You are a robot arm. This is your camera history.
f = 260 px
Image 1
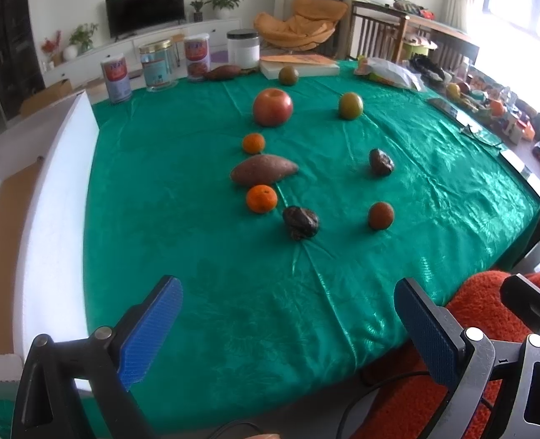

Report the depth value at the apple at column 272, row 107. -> Roughly 37.7 cm
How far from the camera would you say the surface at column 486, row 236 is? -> Roughly 27.1 cm
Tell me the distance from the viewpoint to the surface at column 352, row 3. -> Roughly 170.5 cm
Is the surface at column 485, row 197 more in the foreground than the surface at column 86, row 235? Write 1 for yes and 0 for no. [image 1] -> 0
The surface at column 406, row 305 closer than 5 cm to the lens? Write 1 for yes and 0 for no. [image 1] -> 0
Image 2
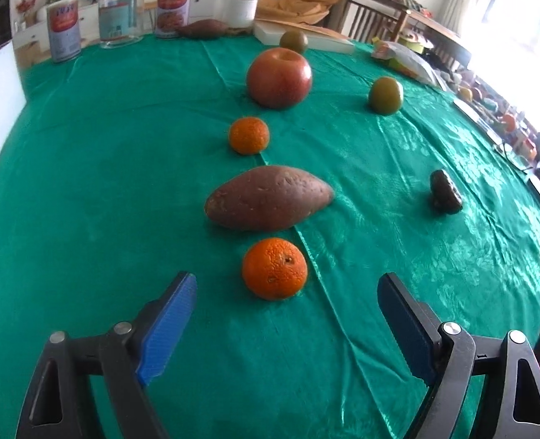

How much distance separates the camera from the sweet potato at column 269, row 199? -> Roughly 13.4 cm
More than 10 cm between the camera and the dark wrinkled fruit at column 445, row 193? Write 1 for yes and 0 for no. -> 1
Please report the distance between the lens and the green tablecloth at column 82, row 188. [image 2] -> Roughly 15.3 cm
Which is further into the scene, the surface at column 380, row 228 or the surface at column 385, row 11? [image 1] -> The surface at column 385, row 11
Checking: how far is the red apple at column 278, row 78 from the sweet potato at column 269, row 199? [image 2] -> Roughly 14.3 cm
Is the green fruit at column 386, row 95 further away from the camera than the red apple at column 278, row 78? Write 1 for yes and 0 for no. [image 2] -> 1
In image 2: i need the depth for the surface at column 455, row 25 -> Roughly 174.4 cm
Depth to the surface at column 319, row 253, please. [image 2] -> Roughly 15.9 cm
